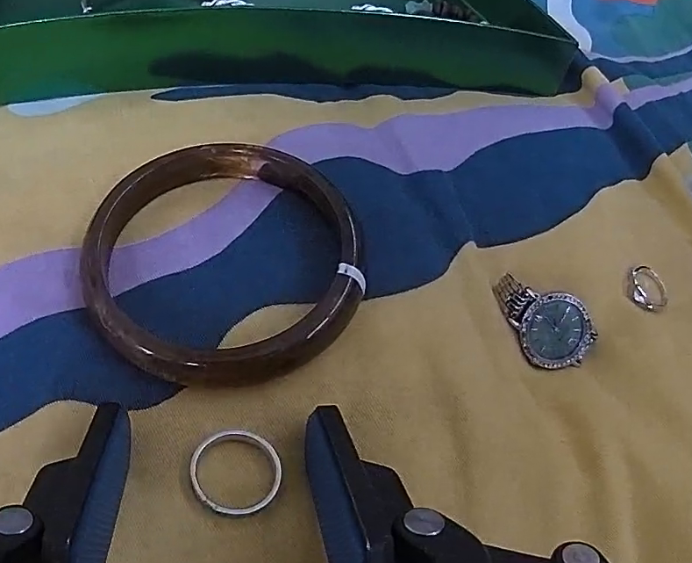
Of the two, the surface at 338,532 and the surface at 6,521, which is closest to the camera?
the surface at 6,521
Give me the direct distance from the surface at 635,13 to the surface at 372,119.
29.9 centimetres
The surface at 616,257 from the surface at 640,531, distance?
10.4 centimetres
